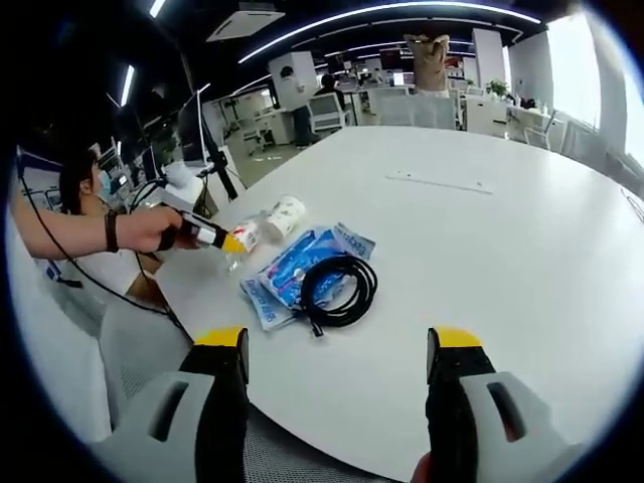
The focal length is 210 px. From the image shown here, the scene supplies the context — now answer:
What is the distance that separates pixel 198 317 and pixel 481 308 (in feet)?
1.52

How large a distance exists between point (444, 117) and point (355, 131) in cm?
52.4

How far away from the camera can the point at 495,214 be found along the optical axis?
0.35 m

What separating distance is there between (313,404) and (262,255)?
0.978 feet

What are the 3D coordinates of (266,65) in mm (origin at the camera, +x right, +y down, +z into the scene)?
(-1732, -4504, 4102)

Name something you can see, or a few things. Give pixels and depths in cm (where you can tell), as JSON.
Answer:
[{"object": "table", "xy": [523, 252]}, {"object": "cup", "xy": [285, 213], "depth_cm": 41.0}, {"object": "thin white strip", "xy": [439, 184], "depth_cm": 48.0}, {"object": "person", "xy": [75, 216]}]

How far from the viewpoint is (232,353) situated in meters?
0.07

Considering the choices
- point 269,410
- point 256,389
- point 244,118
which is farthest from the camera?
point 244,118

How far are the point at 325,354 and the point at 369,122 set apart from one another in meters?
4.95

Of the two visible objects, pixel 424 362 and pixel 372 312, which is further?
pixel 372 312

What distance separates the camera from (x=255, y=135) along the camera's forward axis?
4.24 meters

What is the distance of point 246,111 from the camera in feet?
14.85

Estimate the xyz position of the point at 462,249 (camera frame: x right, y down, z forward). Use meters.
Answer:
(0.224, 0.023, 0.314)

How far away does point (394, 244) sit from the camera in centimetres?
36.1

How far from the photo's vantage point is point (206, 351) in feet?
0.24

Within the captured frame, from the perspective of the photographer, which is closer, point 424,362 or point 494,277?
point 424,362

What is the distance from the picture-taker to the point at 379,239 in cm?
37.8

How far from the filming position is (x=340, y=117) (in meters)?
2.65
